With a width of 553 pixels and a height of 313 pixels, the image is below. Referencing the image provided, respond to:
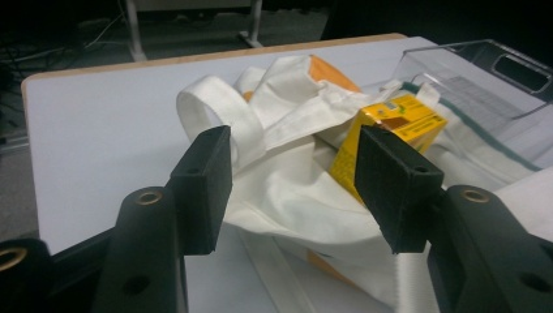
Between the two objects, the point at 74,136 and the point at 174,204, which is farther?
the point at 74,136

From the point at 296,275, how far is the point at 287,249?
0.021 m

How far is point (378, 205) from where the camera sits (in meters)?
0.092

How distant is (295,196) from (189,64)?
0.287 meters

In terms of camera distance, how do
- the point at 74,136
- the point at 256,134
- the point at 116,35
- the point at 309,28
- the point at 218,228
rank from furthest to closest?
the point at 309,28 → the point at 116,35 → the point at 74,136 → the point at 256,134 → the point at 218,228

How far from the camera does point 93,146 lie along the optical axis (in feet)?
0.895

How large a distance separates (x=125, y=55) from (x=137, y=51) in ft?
0.304

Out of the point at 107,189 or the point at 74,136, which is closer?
the point at 107,189

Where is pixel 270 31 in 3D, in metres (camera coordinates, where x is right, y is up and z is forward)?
(-0.048, 0.990, 2.239)

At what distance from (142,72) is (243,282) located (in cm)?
30.4

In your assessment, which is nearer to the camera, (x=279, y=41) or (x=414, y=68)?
(x=414, y=68)

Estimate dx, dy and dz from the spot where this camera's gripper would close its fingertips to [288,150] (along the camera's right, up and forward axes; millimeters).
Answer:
(6, 0, 129)

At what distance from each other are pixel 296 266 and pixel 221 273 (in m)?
0.059

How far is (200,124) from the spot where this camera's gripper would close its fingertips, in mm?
110

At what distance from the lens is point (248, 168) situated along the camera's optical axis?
0.219 metres

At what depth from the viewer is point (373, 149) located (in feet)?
0.312

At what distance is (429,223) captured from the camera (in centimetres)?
7.8

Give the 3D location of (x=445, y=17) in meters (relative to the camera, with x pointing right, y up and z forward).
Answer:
(0.681, 0.562, 1.133)

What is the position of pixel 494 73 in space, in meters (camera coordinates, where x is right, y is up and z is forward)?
(0.402, 0.153, 0.517)

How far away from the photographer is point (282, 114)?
260 mm

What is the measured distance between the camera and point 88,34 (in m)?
1.644

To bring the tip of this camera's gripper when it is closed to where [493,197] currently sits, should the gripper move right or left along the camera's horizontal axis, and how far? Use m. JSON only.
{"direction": "right", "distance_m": 0.050}

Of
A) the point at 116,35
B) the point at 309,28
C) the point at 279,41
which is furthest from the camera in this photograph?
the point at 309,28

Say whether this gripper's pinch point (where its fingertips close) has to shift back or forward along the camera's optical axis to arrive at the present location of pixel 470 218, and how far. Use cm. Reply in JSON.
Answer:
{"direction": "back", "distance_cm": 4.4}

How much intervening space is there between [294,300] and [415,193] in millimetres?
162

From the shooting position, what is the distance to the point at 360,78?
0.481m

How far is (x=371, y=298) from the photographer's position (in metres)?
0.217
